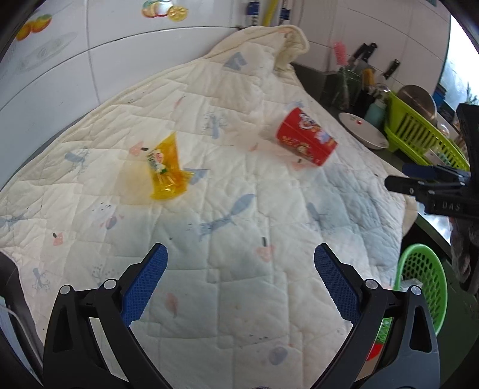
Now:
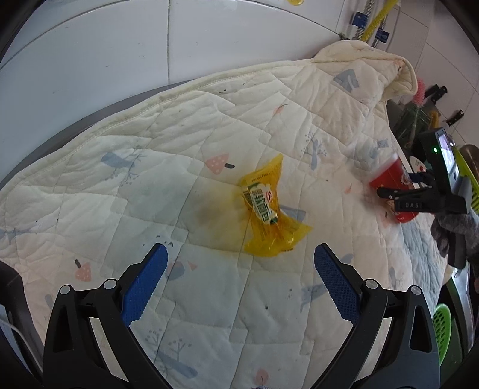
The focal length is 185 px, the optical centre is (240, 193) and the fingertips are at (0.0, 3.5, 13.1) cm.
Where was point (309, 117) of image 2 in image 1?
[205, 100]
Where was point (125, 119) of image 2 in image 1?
[74, 130]
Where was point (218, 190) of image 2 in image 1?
[138, 166]
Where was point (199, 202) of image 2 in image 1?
[126, 176]
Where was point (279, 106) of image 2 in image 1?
[178, 99]
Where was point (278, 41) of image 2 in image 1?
[171, 52]
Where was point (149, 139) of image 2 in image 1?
[90, 141]
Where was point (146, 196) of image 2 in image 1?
[93, 179]
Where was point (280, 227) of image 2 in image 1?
[174, 178]
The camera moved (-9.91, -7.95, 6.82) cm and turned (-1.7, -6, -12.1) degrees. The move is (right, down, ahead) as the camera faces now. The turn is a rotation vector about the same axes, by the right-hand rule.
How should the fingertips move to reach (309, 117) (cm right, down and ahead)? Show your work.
Match in image 1: (205, 100)
Lens distortion: too large to triangulate
Estimated depth: about 25.4 cm
Right of the camera: about 10.5 cm
Down from the camera: about -11.8 cm
Offset = (right, down, depth) - fingertips = (10.5, -11.8, 25.4) - (0.0, 3.5, 13.1) = (10.5, -15.3, 12.3) cm
Between the fingers? no
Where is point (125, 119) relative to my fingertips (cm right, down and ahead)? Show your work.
Match in image 1: (74, 130)
Lens distortion: too large to triangulate
Estimated depth: about 12.4 cm
Right of the camera: about -9.7 cm
Down from the camera: about -6.2 cm
Offset = (right, down, depth) - fingertips = (-9.7, -6.2, 12.4) - (0.0, 3.5, 13.1) = (-9.7, -9.7, -0.7) cm
Between the fingers? no
